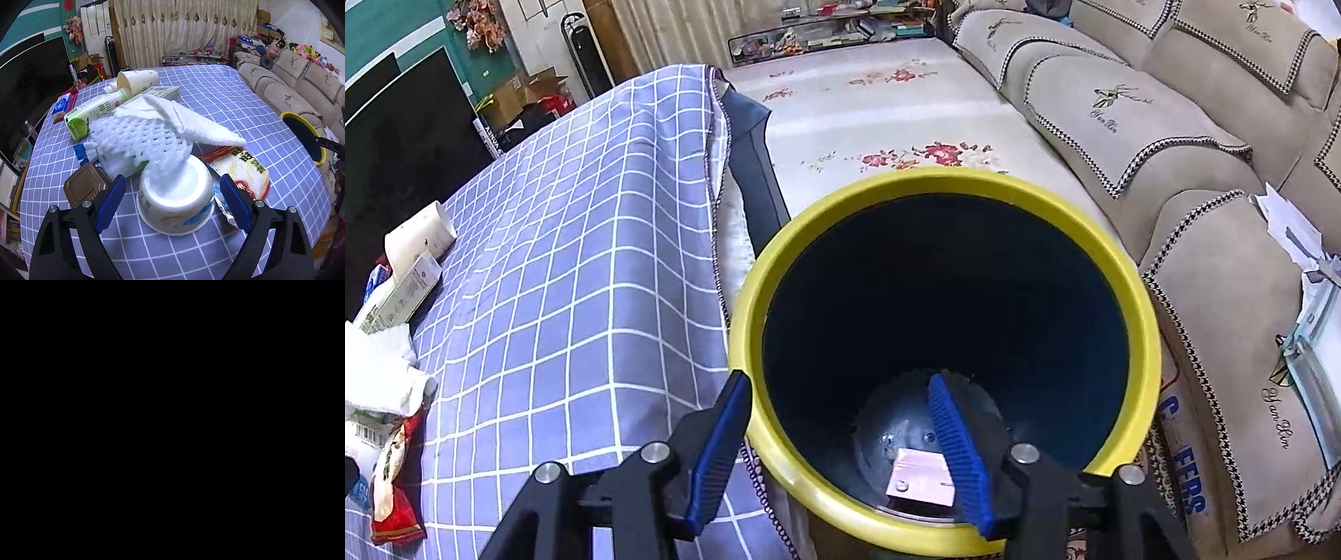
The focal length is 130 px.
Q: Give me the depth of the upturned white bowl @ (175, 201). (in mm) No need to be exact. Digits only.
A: 95
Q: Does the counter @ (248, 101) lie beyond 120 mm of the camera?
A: Yes.
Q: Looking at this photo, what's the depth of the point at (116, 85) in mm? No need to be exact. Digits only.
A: 280
